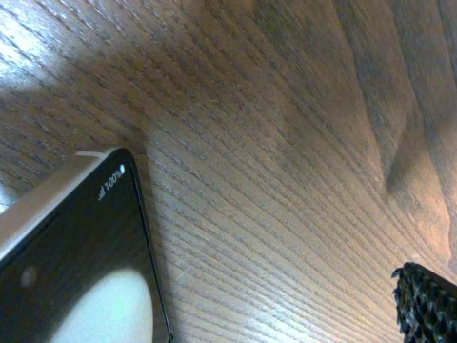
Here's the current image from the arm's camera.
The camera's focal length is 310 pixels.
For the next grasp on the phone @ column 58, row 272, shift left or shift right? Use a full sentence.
Relative to the gripper, the phone @ column 58, row 272 is on the left.

